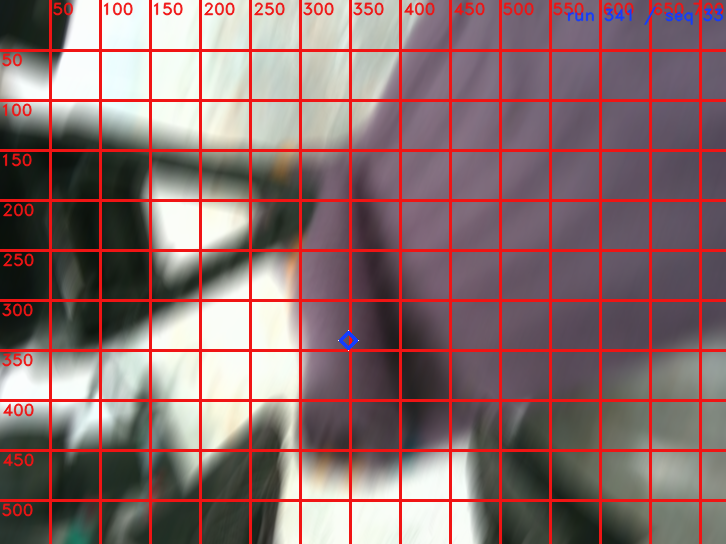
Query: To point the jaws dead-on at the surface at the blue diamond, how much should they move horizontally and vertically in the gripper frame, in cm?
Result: left by 0.7 cm, then up by 1.2 cm
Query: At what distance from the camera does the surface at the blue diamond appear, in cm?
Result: around 10.6 cm
